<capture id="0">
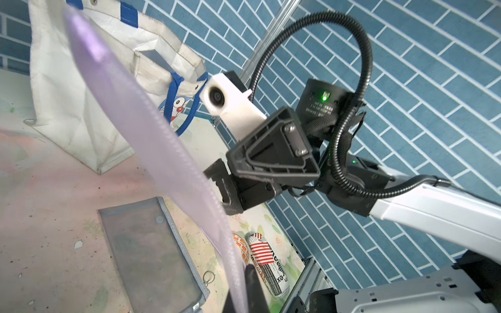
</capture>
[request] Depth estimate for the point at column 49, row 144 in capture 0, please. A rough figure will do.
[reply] approx. 33 centimeters
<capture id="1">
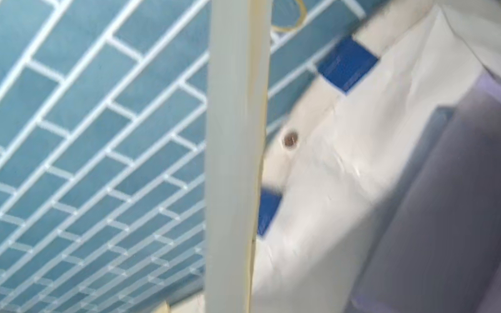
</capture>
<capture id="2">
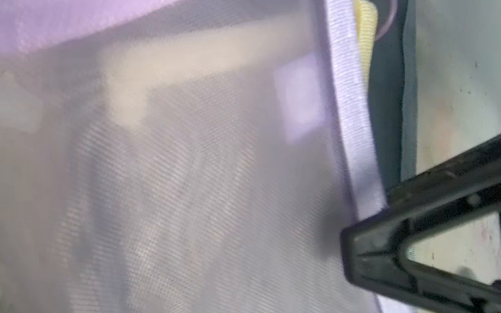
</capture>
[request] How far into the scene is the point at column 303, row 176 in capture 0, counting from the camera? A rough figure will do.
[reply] approx. 14 centimeters
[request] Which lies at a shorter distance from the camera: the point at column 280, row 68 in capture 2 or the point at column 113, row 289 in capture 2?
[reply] the point at column 113, row 289 in capture 2
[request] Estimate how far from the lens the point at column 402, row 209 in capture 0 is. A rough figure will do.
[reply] approx. 22 centimeters
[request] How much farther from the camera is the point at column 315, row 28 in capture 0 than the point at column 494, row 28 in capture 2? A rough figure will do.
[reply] 17 centimeters
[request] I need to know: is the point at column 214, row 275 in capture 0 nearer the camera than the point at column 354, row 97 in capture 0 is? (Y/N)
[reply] N
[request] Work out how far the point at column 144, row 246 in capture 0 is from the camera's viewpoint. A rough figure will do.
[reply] approx. 33 centimeters
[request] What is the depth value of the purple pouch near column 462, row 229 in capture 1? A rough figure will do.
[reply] approx. 42 centimeters
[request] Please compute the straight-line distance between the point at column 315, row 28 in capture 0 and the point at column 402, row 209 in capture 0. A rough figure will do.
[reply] approx. 63 centimeters
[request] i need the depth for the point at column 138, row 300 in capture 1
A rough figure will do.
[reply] approx. 77 centimeters
